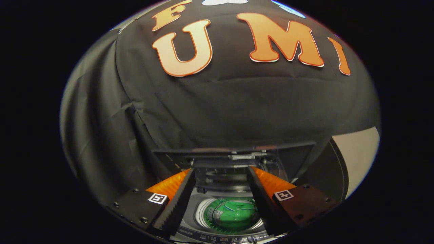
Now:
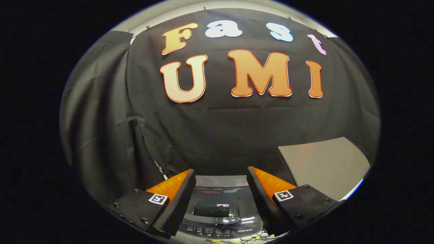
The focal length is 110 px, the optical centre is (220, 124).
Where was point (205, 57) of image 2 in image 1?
[207, 21]
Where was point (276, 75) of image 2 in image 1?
[304, 42]
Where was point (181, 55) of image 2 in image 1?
[176, 26]
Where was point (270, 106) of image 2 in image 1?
[301, 76]
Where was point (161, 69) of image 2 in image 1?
[154, 45]
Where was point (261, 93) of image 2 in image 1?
[289, 58]
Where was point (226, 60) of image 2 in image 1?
[236, 22]
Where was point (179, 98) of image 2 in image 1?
[180, 71]
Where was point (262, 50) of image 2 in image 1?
[278, 17]
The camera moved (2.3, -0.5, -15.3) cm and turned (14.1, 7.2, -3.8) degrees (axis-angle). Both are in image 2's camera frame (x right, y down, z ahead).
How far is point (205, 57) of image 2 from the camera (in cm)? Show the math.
Same point in image 1: (207, 21)
Lens distortion: too large to triangulate
Depth by eye ≈ 48.1 cm
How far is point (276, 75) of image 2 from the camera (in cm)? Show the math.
Same point in image 1: (304, 42)
Lens distortion: too large to triangulate
Depth by eye ≈ 46.3 cm
